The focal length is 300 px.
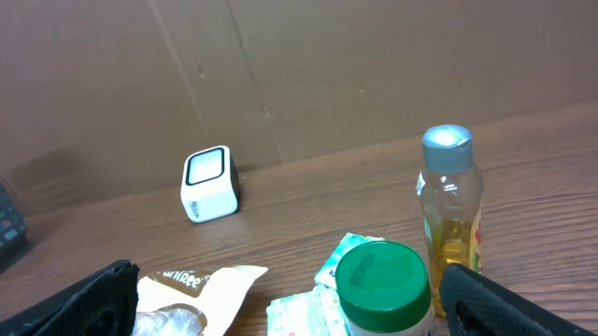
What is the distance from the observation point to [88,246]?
1.851 ft

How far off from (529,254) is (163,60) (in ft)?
2.119

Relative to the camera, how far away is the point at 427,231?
0.231 m

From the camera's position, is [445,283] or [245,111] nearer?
[445,283]

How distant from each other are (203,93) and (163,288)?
0.416 metres

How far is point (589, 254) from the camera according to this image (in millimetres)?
273

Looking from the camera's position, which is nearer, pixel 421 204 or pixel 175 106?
pixel 421 204

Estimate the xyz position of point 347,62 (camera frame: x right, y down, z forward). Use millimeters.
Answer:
(92, -189, 545)

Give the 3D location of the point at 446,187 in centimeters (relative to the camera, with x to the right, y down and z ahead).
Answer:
(10.4, 1.4, 21.0)

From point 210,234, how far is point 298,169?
0.215 m

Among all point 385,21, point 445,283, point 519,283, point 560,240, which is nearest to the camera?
point 445,283

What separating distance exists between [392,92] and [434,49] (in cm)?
9.7

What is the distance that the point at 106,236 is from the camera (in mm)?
579

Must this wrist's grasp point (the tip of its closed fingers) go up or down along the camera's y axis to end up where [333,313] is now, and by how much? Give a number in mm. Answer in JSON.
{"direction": "down", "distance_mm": 92}

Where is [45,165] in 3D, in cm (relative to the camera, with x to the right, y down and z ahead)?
(-64.6, -0.2, 77.2)

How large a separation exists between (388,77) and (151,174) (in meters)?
0.574

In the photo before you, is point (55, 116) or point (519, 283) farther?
point (55, 116)

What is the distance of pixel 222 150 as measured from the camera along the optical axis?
0.561 meters

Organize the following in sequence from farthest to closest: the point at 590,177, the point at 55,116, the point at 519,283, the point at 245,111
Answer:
the point at 55,116
the point at 245,111
the point at 590,177
the point at 519,283

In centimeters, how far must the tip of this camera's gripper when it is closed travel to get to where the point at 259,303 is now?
26.5

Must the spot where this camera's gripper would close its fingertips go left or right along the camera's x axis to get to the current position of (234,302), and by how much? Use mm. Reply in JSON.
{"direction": "left", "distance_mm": 57}

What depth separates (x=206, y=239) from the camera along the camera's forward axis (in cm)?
47.4

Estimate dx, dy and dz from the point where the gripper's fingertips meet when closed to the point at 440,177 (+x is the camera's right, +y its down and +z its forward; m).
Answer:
(0.101, -0.027, 0.115)

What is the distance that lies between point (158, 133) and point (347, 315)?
23.65 inches

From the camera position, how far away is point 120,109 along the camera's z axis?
2.172 ft

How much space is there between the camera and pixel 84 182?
30.47 inches

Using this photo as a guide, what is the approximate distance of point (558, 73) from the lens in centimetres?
50.2
